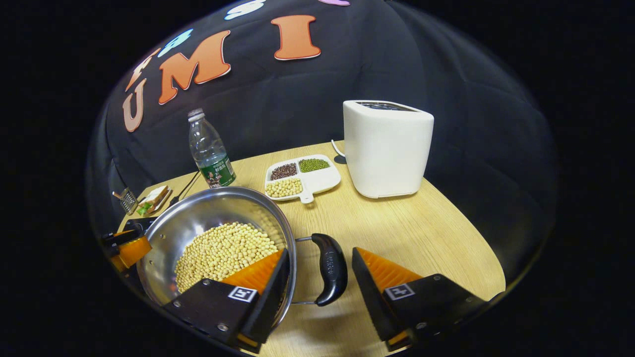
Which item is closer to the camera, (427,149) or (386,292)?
(386,292)

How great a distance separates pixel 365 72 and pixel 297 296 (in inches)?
28.80

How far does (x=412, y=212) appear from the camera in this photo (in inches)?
8.45

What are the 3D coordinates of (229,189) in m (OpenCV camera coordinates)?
(-0.133, 0.012, 0.215)

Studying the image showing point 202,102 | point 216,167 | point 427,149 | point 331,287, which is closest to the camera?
point 331,287

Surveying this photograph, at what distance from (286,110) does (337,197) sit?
0.41 m

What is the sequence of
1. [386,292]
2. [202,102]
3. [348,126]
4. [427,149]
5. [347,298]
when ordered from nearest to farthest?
[386,292] → [347,298] → [427,149] → [348,126] → [202,102]

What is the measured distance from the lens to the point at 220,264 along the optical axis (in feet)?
0.51

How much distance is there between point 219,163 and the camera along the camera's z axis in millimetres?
230

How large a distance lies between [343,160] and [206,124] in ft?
1.04

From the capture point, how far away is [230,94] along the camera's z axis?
1.317 ft

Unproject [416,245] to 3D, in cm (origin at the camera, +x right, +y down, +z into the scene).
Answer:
(13.0, 9.4, 16.3)

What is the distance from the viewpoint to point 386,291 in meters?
0.06

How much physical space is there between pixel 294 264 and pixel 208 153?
22.9cm

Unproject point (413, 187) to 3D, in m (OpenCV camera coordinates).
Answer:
(0.156, 0.008, 0.227)

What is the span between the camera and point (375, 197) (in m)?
0.24

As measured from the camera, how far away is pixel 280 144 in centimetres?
56.9

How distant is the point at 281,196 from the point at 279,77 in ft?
1.51

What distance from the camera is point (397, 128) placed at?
17.5cm

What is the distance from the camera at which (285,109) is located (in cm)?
49.7

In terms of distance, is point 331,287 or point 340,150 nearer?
point 331,287

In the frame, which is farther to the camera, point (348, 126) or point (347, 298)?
point (348, 126)

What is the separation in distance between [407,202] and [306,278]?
20.4cm
